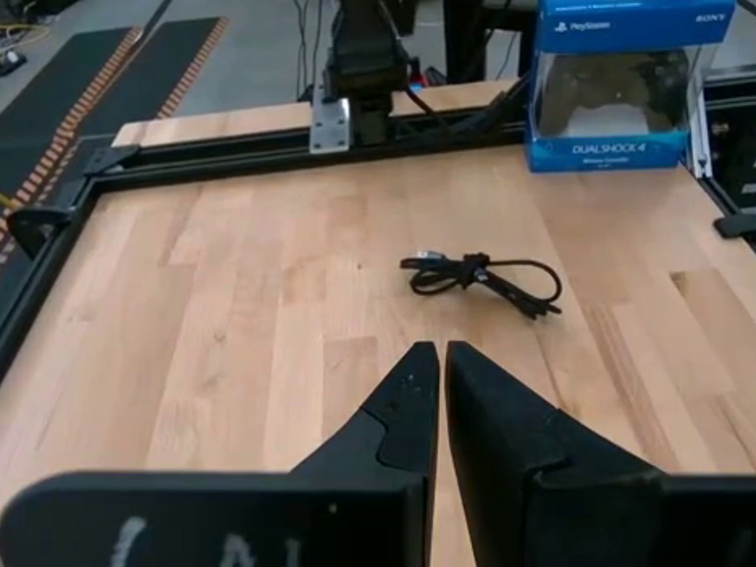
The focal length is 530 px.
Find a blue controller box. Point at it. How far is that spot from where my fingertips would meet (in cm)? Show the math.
Where the fingertips would meet: pixel (440, 373), depth ≈ 11.0 cm
Blue controller box: pixel (630, 39), depth ≈ 50.5 cm
Forward = object depth - fingertip depth = 50.5 - 11.0 = 39.5 cm
Right of the fingertips ≈ 22.2 cm
Down from the fingertips ≈ -25.4 cm
Distance = √(forward² + right² + down²) = √(39.5² + 22.2² + (-25.4)²) = 51.9 cm
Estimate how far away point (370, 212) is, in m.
0.598
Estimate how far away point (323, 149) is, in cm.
66.2
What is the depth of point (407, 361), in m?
0.095
